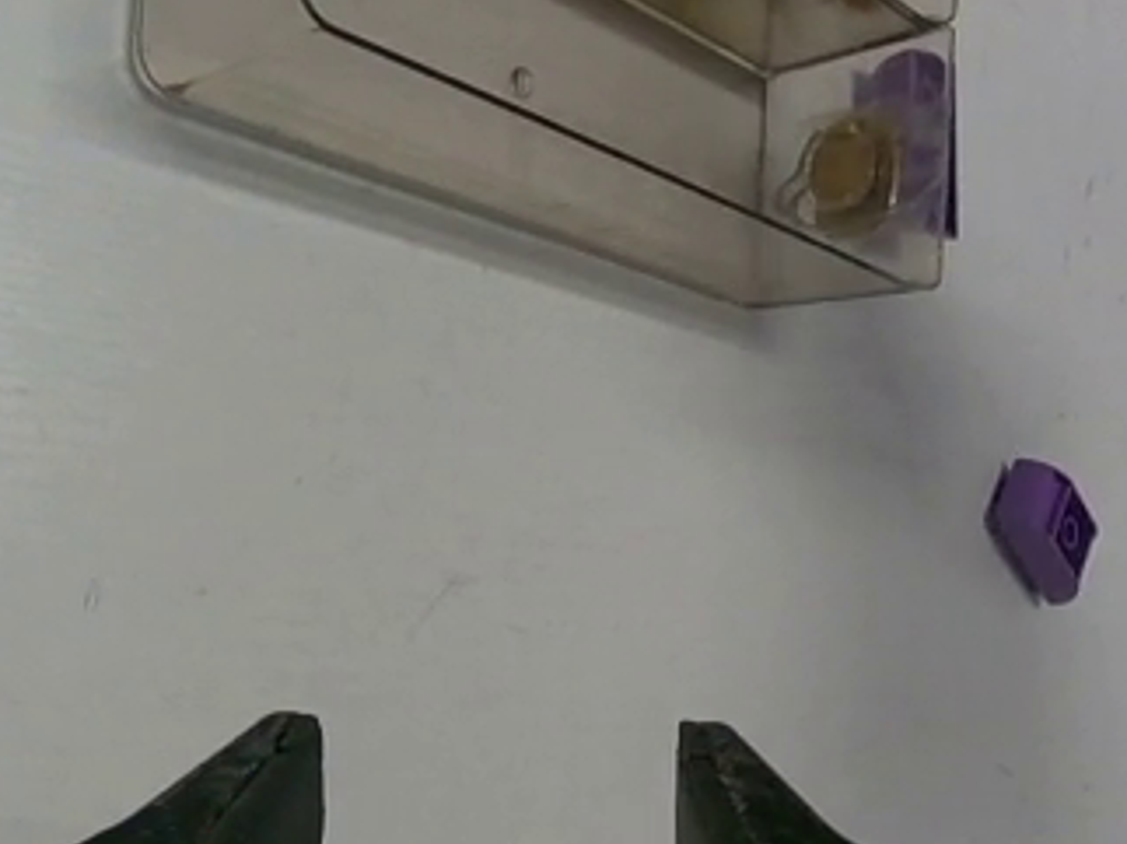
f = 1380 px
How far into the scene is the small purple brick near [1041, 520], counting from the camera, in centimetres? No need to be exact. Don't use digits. fifty-six centimetres
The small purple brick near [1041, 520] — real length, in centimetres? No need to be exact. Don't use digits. six centimetres
